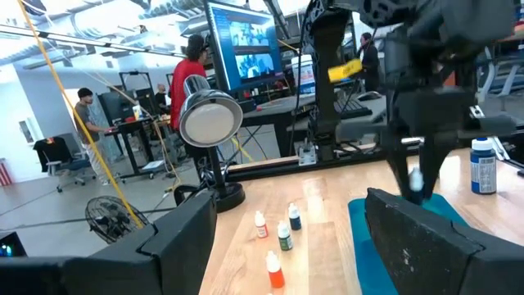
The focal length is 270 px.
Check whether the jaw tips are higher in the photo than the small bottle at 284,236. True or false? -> true
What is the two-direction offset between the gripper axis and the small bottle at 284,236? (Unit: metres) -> right 0.02 and down 0.22
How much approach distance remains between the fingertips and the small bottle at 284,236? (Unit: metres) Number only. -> 0.26
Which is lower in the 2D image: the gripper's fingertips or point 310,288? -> point 310,288
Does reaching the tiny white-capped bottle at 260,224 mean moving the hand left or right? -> left
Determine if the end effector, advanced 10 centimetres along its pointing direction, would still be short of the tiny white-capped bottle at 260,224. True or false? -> true
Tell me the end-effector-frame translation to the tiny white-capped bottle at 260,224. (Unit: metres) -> left 0.02, down 0.24 and forward 0.32
